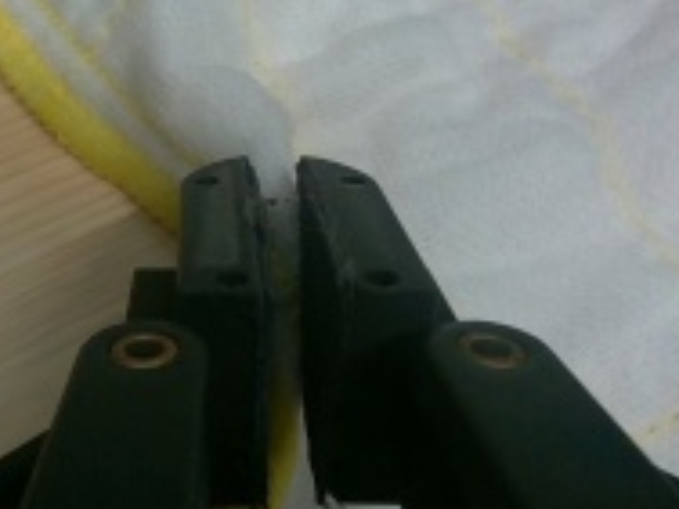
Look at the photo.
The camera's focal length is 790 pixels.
The 3D distance between the cloth at 240,110 and the surface at 597,442 comes to 62 millimeters.
Out of the surface at 597,442 and the surface at 30,279, the one further from the camera is the surface at 30,279.
Checking the surface at 471,81 against the cloth at 240,110, the farther from the camera turns out to be the surface at 471,81.
Seen from the camera, the surface at 160,157 lies at a depth of 99 millimeters.
In this image, the depth of the surface at 297,142 is roughly 109 millimeters.
The surface at 460,384 lies at roughly 70 millimeters from the camera.
